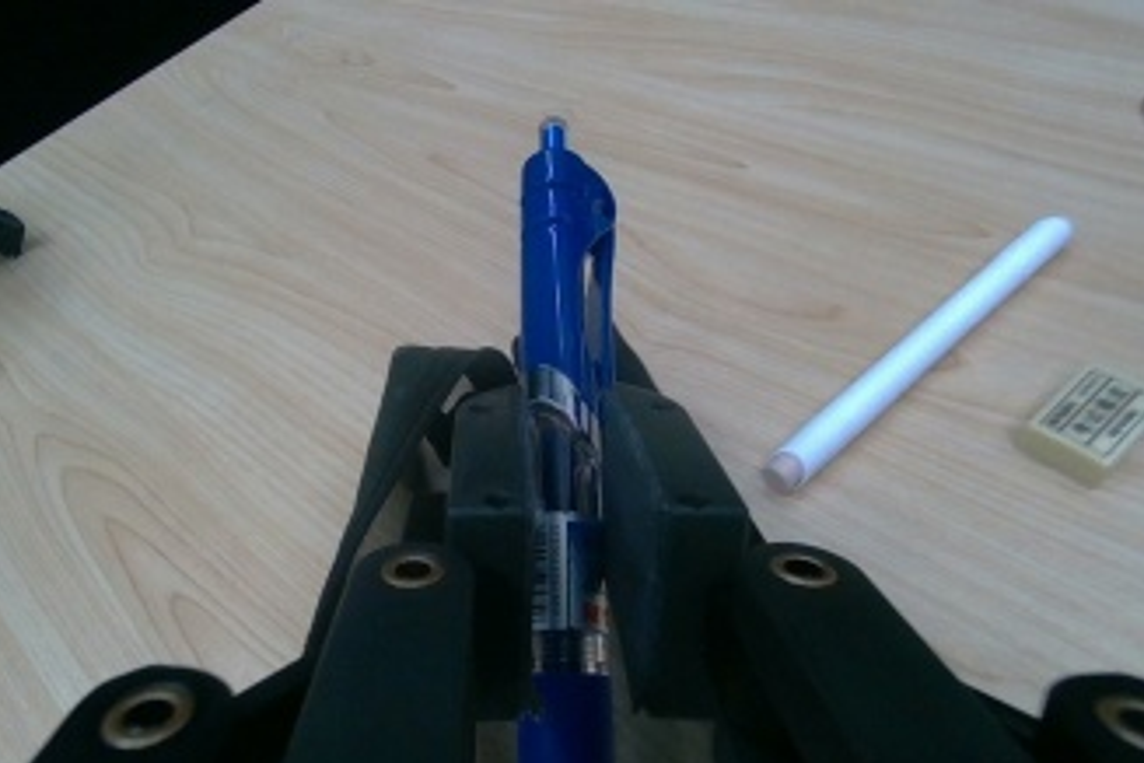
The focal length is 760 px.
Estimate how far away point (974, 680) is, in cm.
19.0
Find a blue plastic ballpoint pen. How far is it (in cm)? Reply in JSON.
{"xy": [568, 715], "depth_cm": 9.0}
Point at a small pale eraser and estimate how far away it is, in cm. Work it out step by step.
Location: (1079, 435)
Endpoints: (1051, 463), (1133, 381)
Size in the image = √((1133 − 1051)² + (463 − 381)²) = 116 px
Real size ≈ 3.3 cm
Distance from the camera = focal length × real size ÷ size in the image = 760 × 3.3 ÷ 116 = 21.6 cm
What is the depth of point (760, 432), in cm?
24.8
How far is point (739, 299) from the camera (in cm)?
28.4
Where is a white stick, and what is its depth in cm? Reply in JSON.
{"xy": [900, 369], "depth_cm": 23.9}
